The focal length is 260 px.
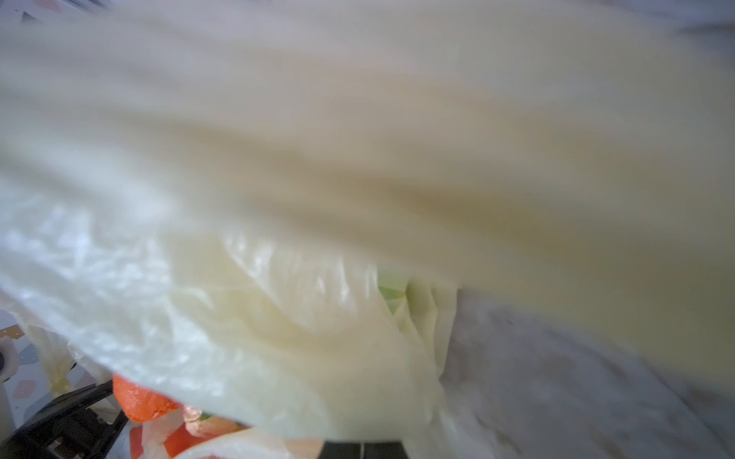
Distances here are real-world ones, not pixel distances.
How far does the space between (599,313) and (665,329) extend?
1.4 cm

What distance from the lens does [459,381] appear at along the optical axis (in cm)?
10.7

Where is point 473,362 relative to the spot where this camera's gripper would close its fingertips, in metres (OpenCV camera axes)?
(0.045, 0.001, 0.010)

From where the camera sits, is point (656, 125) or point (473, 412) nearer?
point (656, 125)

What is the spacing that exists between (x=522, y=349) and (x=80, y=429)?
345mm

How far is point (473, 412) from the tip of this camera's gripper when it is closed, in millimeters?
48

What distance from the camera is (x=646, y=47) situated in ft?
0.278

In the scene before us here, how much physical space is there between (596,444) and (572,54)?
0.413 ft

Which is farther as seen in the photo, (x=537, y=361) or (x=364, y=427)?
(x=537, y=361)

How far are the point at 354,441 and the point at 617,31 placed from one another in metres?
0.151

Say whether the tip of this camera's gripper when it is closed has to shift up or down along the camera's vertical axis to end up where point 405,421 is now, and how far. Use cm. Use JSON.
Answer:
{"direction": "down", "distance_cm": 2.2}

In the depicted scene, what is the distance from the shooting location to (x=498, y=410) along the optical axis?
0.320ft

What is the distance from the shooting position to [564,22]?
0.327ft

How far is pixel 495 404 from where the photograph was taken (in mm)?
99

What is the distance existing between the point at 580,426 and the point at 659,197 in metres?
0.072

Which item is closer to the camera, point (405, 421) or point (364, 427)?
point (364, 427)

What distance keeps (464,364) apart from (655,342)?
0.191 ft

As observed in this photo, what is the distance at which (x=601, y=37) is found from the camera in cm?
9.2

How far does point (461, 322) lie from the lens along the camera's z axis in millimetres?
110

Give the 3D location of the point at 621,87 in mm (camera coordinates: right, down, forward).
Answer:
(88, -45, 87)

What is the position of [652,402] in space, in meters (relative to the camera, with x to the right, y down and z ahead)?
(0.085, 0.047, 0.075)

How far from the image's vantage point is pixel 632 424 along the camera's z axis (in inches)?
3.02

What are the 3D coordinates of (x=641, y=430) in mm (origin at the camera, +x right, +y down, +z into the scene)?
(82, 56, 75)

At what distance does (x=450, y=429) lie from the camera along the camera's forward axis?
11.1 cm
